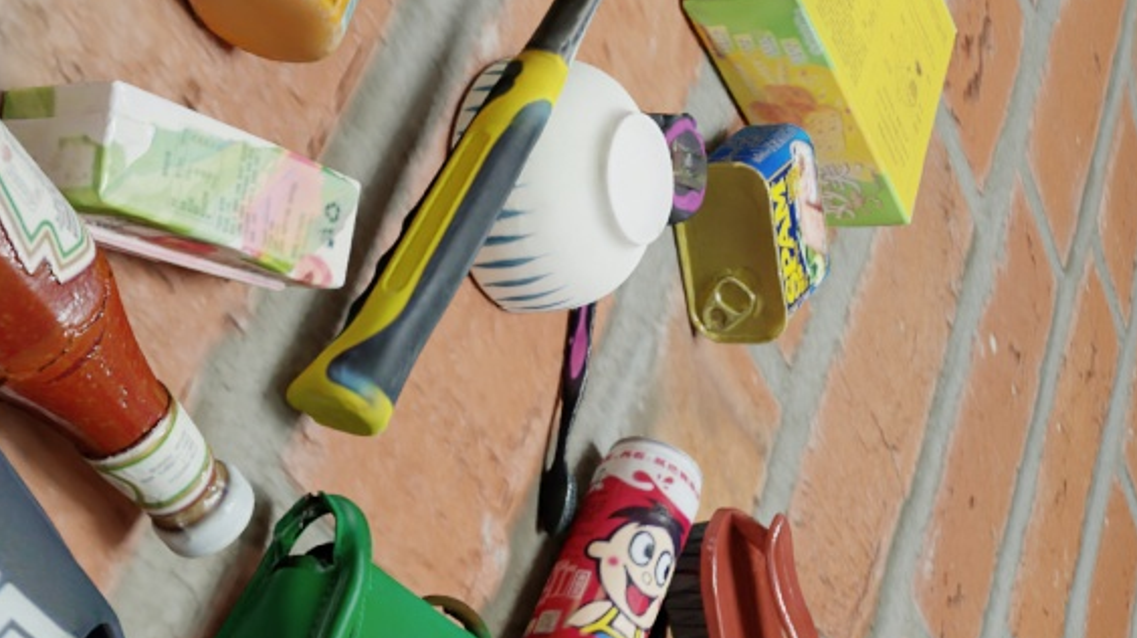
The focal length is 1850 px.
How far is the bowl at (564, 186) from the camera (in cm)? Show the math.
Endpoints: (572, 62), (572, 309)
Physical size ≈ 11.1 cm
Apparent size = 309 − 62 = 247 px
Distance = focal length × physical size / apparent size = 1850 × 11.1 / 247 = 83.1 cm
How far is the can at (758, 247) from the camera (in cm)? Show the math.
Endpoints: (749, 125), (749, 344)
Physical size ≈ 11.9 cm
Apparent size = 344 − 125 = 219 px
Distance = focal length × physical size / apparent size = 1850 × 11.9 / 219 = 100.5 cm
